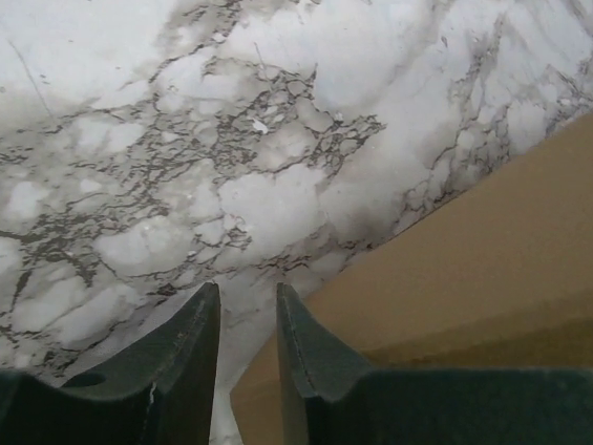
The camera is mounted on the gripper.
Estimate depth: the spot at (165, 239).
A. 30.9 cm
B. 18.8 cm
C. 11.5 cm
B
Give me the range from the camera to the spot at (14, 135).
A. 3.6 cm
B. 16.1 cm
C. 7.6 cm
B
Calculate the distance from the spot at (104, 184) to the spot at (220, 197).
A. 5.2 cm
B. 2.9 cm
A
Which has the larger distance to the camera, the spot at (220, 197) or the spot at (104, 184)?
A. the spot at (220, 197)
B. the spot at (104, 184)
A
